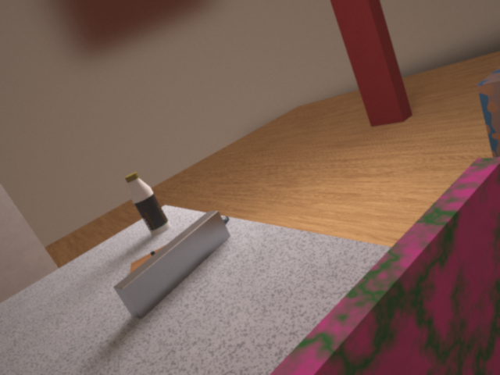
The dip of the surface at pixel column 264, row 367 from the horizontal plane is 0 deg.
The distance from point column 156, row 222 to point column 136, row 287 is 33.1 cm.
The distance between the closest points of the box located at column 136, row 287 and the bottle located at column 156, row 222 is 22.5 cm.
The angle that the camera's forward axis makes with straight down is 74 deg.
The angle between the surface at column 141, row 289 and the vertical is 0 deg.
